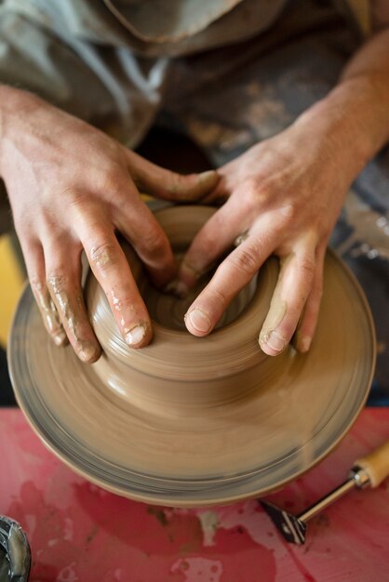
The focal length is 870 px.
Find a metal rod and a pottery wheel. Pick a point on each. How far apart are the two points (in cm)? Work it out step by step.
Metal rod: pixel (327, 500), depth ≈ 65.3 cm
Pottery wheel: pixel (195, 390), depth ≈ 63.7 cm
Gap in the image plane ≈ 13.0 cm
Depth gap = 65.3 - 63.7 = 1.6 cm
Straight-line distance = √(gap in the image plane² + depth gap²) = √(13.0² + 1.6²) = 13.1 cm
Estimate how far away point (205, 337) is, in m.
0.634
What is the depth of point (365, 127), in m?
0.799
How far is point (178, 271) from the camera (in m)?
0.720
